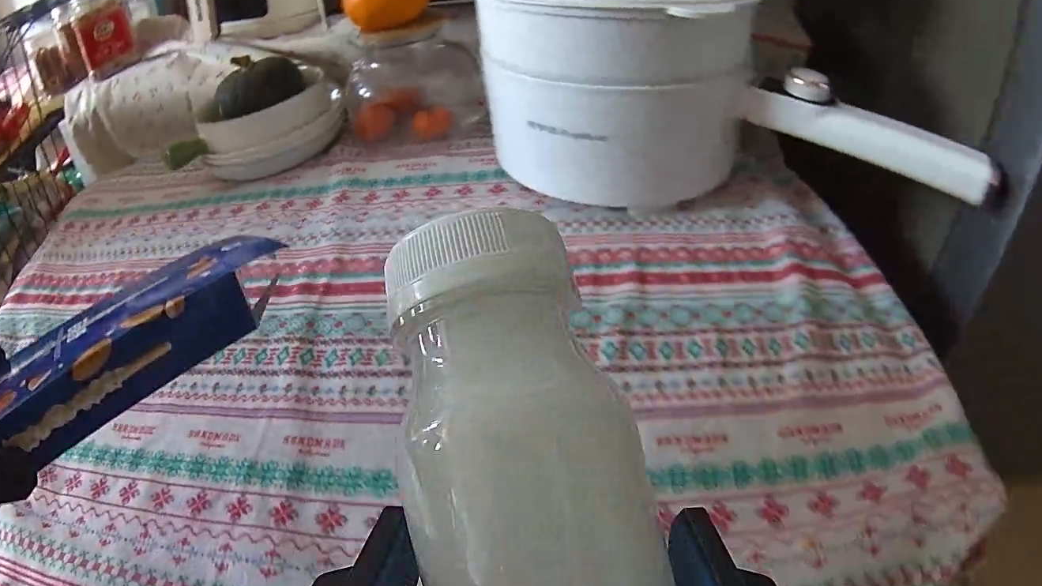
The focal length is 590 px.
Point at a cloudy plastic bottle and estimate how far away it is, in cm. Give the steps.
Pixel: (528, 501)
Edge pixels: (422, 577), (655, 520)
Span in pixels = √((655 − 422)² + (577 − 520)²) = 240 px
Actual span ≈ 3.9 cm
Distance = focal length × actual span / span in pixels = 590 × 3.9 / 240 = 9.6 cm
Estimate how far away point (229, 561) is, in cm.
27.0
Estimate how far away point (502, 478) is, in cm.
8.8
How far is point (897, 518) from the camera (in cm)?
25.7
